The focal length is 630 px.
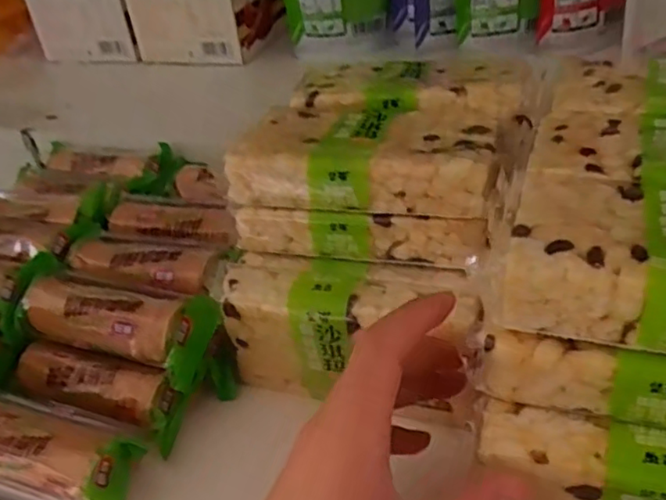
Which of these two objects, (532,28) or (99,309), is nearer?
(99,309)

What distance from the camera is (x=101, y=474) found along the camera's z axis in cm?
31.2

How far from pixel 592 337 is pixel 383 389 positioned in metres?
0.08

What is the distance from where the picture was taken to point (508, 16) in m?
0.63

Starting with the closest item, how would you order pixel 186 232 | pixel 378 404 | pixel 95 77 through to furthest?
pixel 378 404 < pixel 186 232 < pixel 95 77

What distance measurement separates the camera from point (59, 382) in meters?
0.38

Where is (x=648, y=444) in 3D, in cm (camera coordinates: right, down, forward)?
(12.1, 7.5, 23.7)

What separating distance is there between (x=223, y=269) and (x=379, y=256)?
0.10 meters

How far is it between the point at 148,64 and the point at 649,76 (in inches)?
22.97

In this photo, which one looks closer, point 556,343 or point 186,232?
point 556,343

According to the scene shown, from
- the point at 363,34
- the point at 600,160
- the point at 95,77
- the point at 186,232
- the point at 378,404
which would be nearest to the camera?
the point at 378,404

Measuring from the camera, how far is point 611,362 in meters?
0.24

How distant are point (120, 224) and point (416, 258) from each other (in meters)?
0.23

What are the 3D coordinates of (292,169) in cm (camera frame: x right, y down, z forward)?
(-2.2, -4.4, 34.9)

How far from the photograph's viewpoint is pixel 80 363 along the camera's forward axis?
38.1 centimetres

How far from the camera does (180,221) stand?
44.5 centimetres

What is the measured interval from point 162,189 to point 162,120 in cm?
30.8

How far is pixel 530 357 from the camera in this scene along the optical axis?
246 millimetres

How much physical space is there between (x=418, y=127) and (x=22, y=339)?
27.8 cm

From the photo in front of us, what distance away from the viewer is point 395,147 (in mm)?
350

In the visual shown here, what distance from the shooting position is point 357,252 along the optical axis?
363 millimetres

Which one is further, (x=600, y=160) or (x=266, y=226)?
(x=266, y=226)

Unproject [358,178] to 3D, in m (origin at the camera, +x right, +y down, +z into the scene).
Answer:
(0.013, -0.038, 0.340)
